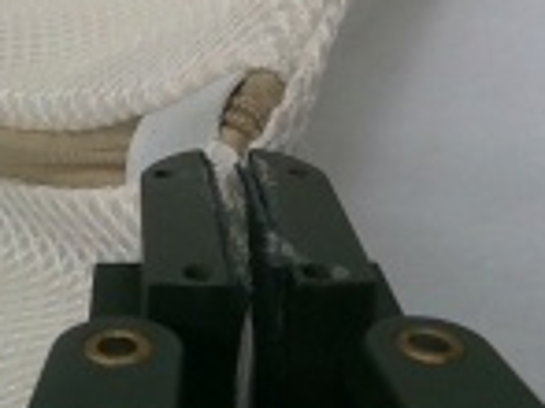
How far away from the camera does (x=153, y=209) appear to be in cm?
9.1

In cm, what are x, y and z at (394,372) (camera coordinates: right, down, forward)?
(1.0, 1.4, 7.0)

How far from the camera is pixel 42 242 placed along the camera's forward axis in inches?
6.16

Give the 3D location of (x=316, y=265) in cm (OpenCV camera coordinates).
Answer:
(0.4, 0.6, 8.1)

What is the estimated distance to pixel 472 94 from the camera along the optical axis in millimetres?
170

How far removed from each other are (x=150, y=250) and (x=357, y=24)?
12.0 centimetres

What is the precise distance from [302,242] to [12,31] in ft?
0.478

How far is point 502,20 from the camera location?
0.181 metres

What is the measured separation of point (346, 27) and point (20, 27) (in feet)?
0.275

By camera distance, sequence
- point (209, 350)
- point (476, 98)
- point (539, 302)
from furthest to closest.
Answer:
1. point (476, 98)
2. point (539, 302)
3. point (209, 350)

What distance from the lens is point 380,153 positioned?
16.5cm

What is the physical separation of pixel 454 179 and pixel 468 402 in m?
0.096

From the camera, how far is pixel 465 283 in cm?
14.4

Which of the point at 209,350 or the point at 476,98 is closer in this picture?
the point at 209,350

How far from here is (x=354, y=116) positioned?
0.171m

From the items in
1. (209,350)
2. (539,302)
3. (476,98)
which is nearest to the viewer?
(209,350)

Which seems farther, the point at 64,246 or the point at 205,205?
the point at 64,246

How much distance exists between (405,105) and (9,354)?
0.093 metres

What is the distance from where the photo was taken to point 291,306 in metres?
0.078

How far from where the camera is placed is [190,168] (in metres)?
0.104

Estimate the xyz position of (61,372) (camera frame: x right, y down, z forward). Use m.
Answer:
(-0.018, 0.014, 0.067)

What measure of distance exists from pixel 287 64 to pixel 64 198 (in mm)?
50
